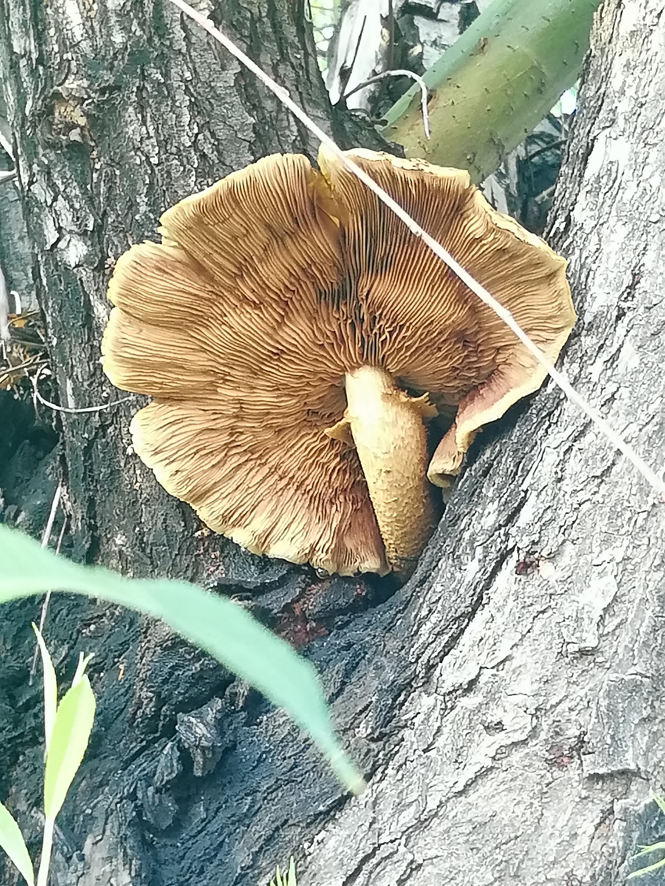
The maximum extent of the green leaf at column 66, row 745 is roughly 45 mm.
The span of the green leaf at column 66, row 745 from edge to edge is 11 mm.
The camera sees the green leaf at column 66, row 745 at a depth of 393 mm.
